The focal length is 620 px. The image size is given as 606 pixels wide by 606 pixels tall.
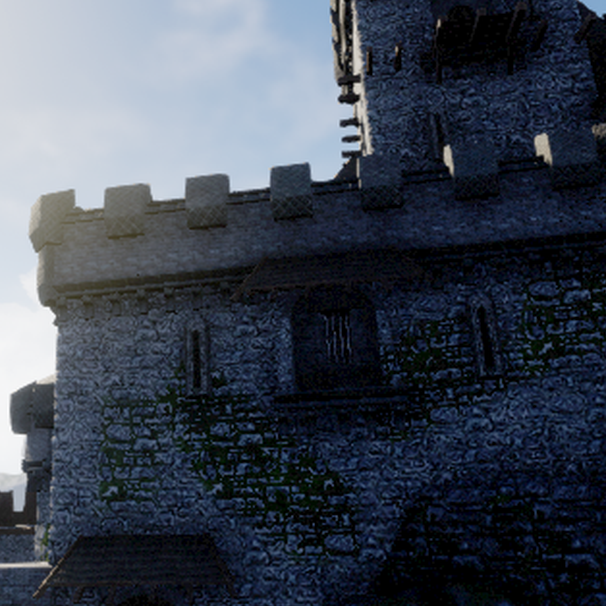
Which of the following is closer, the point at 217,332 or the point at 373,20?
the point at 217,332

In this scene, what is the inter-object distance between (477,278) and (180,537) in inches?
495

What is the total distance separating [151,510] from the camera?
774 inches

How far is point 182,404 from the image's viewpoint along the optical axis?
66.9 feet

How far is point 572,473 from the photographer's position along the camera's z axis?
62.3ft

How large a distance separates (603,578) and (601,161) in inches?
488

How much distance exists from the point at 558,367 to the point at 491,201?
561 cm

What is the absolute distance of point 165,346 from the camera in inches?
823

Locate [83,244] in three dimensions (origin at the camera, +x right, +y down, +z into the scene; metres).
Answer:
(-8.01, -2.14, 21.68)

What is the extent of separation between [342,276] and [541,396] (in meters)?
6.96

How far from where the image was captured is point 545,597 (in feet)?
57.7

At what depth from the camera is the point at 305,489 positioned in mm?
19441

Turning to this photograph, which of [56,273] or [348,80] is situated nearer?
[56,273]

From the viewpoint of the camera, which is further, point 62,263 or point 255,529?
point 62,263

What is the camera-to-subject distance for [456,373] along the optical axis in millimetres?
19916

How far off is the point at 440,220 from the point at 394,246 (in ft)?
5.62

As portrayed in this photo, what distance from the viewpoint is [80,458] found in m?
20.2

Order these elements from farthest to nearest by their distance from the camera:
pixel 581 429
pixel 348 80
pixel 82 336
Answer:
pixel 348 80, pixel 82 336, pixel 581 429

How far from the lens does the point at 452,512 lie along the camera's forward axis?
18.7 meters

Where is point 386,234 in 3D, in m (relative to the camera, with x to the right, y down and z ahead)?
(2.68, -2.29, 20.78)

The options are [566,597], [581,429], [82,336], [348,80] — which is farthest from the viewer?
[348,80]

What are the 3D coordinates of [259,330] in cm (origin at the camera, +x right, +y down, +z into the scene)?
(-155, 93, 2078)

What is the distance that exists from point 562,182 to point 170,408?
14.6 meters
